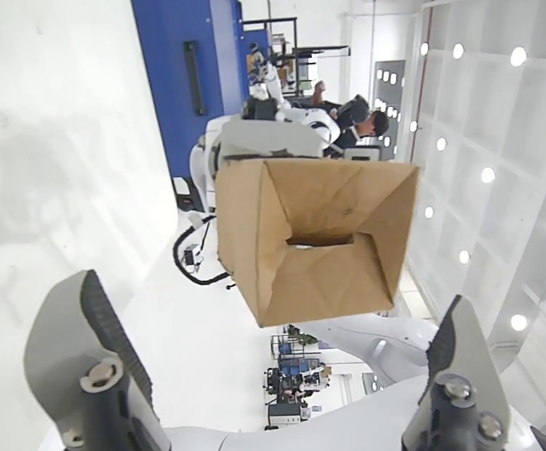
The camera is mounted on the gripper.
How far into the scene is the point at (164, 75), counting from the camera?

approximately 74 cm

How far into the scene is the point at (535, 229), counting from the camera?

approximately 522 cm

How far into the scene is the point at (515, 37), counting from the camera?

approximately 547 cm

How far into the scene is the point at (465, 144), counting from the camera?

approximately 635 cm

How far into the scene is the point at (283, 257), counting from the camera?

approximately 17 cm

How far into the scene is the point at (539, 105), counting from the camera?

approximately 520 cm

